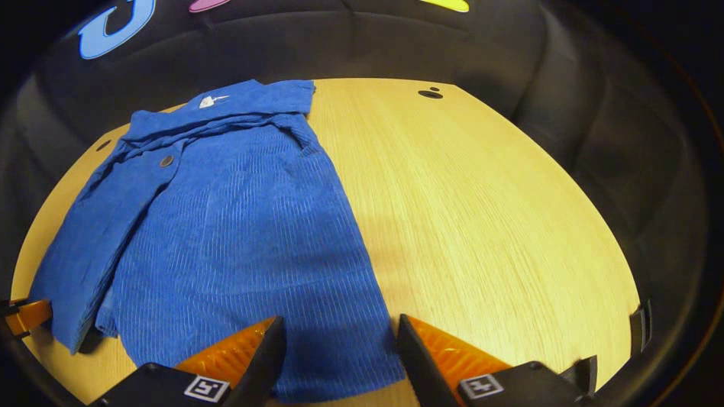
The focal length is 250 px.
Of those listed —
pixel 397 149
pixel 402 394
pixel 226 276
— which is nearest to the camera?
pixel 402 394

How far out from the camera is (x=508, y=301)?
0.15 m

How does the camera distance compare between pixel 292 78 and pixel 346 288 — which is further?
pixel 292 78

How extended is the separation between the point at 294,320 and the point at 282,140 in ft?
0.81

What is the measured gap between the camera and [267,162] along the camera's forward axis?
0.26 m

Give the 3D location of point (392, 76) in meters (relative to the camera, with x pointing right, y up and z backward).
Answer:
(0.091, 0.387, -0.572)

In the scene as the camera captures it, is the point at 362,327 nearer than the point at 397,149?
Yes

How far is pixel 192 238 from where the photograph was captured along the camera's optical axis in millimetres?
176

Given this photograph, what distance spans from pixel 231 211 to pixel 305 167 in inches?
3.53

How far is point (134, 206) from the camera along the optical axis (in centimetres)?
19.4

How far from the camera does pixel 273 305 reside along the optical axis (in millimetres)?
143

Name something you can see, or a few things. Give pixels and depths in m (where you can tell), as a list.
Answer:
- folded sleeve [90, 250]
- table [494, 210]: 0.227 m

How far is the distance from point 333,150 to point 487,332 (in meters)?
0.27

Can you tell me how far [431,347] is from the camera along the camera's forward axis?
0.320ft

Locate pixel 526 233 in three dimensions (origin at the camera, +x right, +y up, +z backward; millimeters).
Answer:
(169, -28, -208)

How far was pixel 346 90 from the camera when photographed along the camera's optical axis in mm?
476

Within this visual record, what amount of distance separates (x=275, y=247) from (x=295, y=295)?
1.87 inches

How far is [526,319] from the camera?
0.467 ft
